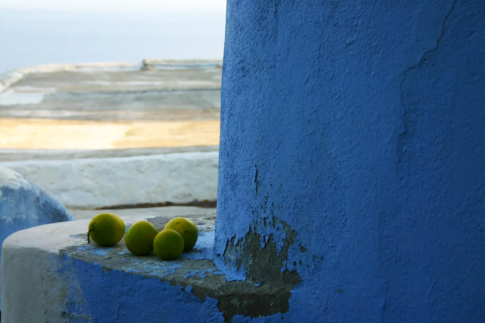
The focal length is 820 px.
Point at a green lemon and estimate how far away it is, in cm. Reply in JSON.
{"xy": [106, 229], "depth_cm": 137.2}
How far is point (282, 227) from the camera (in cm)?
123.9
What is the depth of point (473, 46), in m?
1.146
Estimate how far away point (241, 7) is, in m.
1.270
